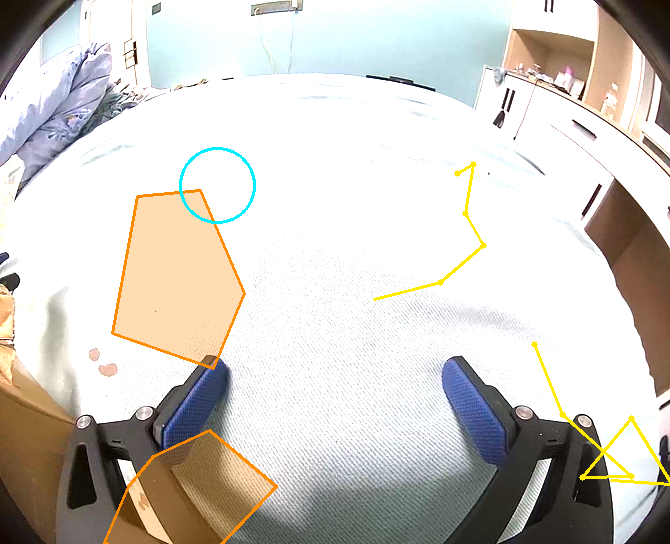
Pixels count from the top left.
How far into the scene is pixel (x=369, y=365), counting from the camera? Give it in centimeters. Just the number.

10.6

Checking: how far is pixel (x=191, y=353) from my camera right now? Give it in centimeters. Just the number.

10.2

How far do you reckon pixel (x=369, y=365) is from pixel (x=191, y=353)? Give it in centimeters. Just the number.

7.9

